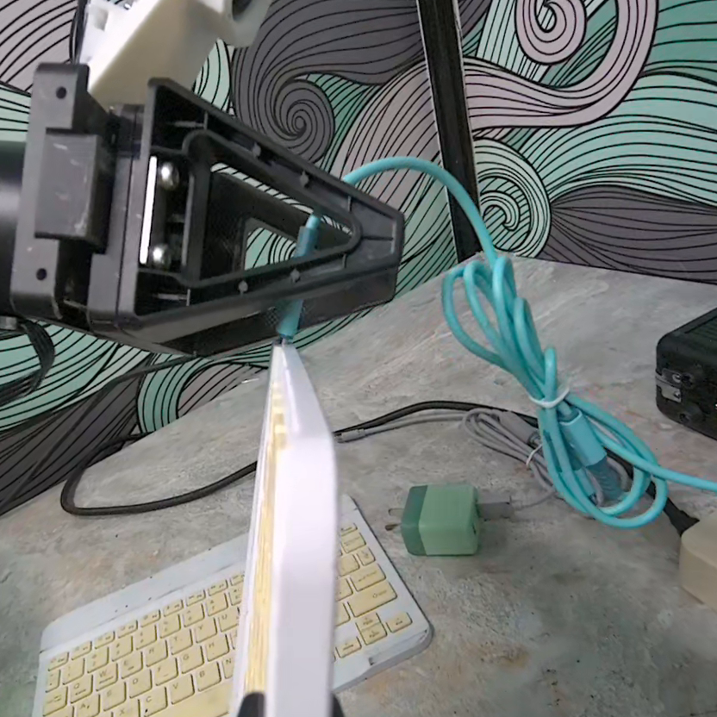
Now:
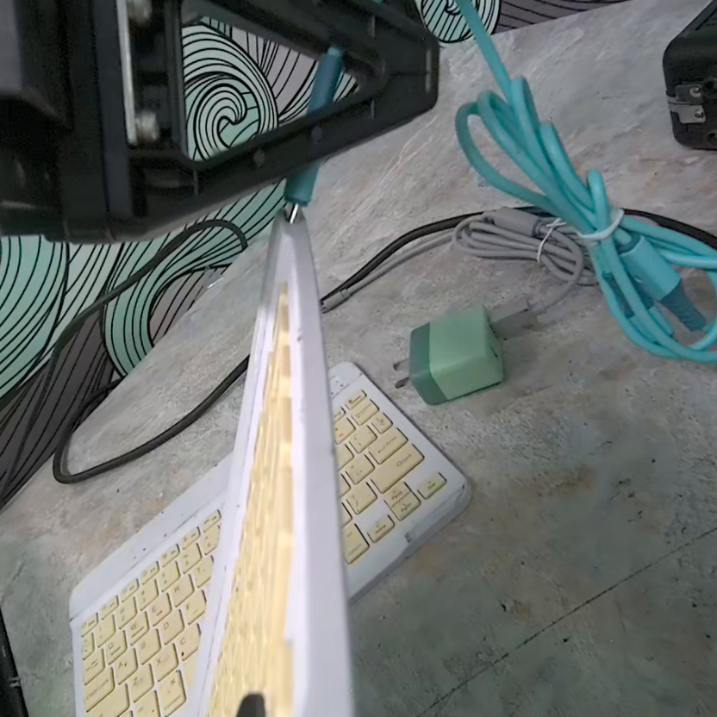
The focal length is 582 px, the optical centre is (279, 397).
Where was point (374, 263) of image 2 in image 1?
[393, 416]
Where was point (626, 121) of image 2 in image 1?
[623, 374]
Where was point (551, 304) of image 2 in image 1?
[529, 505]
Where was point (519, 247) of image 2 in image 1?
[514, 448]
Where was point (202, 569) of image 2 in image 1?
[179, 638]
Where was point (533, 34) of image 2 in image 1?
[568, 271]
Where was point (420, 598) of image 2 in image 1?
[363, 715]
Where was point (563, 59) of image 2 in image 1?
[587, 303]
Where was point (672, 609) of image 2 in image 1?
out of view
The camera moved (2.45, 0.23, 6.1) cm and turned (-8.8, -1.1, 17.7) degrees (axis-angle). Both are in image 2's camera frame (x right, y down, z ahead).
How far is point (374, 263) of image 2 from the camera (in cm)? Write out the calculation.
In image 1: (393, 416)
Lens distortion: small, but non-square pixels can throw off triangulation
Estimated depth ~ 45.3 cm
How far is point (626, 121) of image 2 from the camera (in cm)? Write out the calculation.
In image 1: (623, 374)
Lens distortion: small, but non-square pixels can throw off triangulation
Estimated depth ~ 40.6 cm
